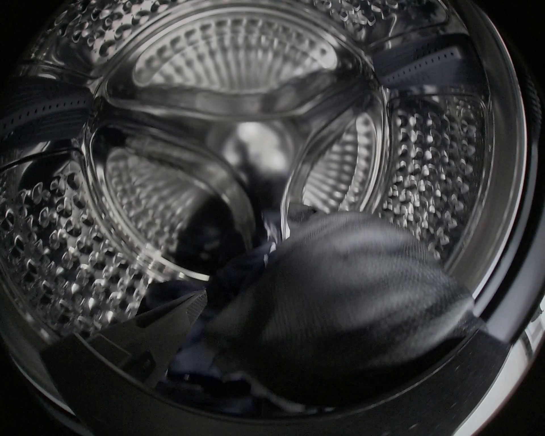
Prompt: How far into the scene is the spot at pixel column 333, row 149, counting from the camera (cm)?
Response: The camera depth at the spot at pixel column 333, row 149 is 19.2 centimetres.

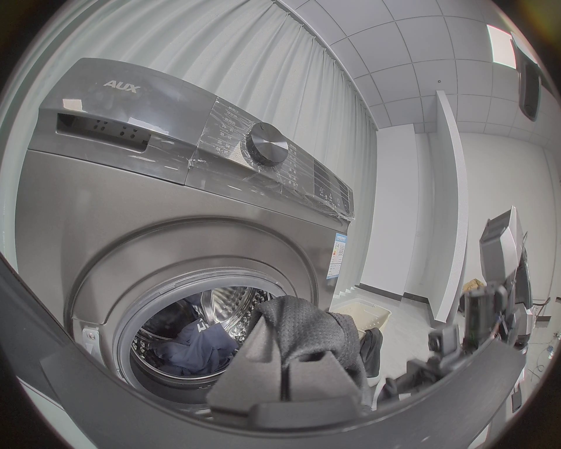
Prompt: How far into the scene is the drum seen at column 192, row 345, counting from the camera (cm)?
Response: The camera depth at the drum seen at column 192, row 345 is 29.7 centimetres.

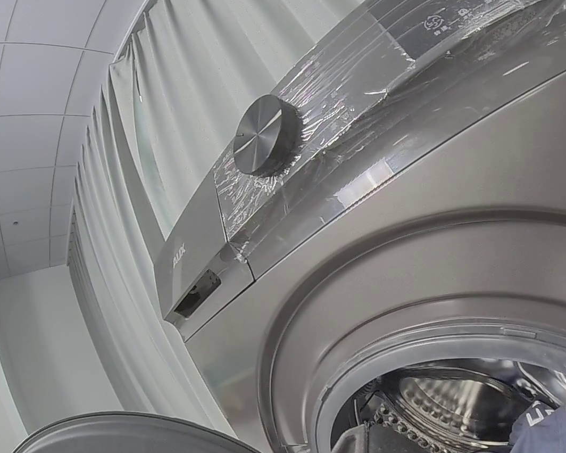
Prompt: How far into the scene is the spot at pixel column 345, row 244, counting from the camera (cm)?
Response: The camera depth at the spot at pixel column 345, row 244 is 17.8 centimetres.

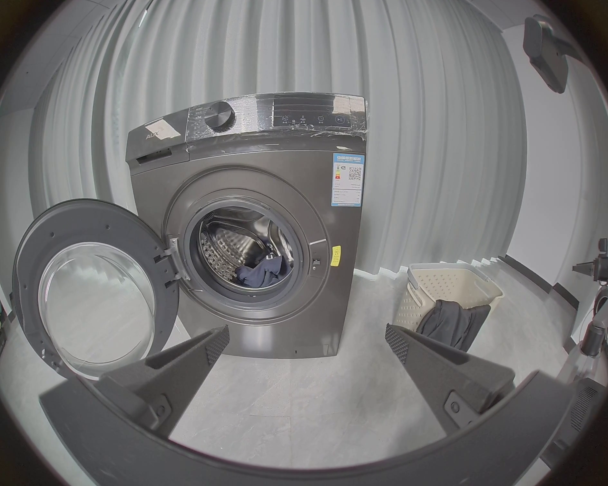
Prompt: How far into the scene is the grey washing machine seen at column 253, row 241, counting from the camera (cm)?
Response: The camera depth at the grey washing machine seen at column 253, row 241 is 71.1 centimetres.

